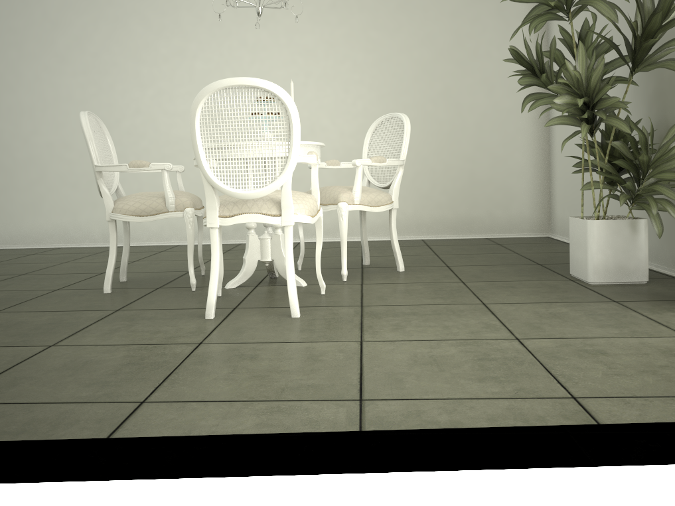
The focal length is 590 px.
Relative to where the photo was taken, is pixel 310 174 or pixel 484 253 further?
pixel 310 174

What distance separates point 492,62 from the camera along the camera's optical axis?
5.53 m

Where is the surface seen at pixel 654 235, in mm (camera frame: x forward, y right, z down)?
(3673, 1985, -109)

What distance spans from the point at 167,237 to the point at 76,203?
3.24 feet

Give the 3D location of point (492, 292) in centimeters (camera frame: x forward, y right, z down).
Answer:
(309, 81, 21)

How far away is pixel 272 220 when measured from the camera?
8.66ft

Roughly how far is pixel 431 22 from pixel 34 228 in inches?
176

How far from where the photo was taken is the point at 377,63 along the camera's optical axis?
220 inches

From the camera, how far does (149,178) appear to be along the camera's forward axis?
5.82 metres

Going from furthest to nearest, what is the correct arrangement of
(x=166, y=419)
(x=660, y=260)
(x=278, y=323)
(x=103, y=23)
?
(x=103, y=23), (x=660, y=260), (x=278, y=323), (x=166, y=419)

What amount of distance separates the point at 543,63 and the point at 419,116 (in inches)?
95.0

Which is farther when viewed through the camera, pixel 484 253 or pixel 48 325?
pixel 484 253

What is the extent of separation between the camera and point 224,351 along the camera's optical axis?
2171mm

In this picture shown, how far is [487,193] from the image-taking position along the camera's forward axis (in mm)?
5696

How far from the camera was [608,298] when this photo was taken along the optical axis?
288 cm

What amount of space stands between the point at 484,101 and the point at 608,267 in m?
2.83

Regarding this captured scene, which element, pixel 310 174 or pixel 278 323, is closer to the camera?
pixel 278 323

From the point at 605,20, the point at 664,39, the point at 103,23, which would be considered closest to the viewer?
the point at 664,39

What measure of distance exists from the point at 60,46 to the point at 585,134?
5086 mm

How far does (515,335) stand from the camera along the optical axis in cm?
228

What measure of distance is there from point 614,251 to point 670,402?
177 cm

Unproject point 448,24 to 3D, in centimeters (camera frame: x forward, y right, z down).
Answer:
(550, 108, -221)

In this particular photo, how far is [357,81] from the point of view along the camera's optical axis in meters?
5.61
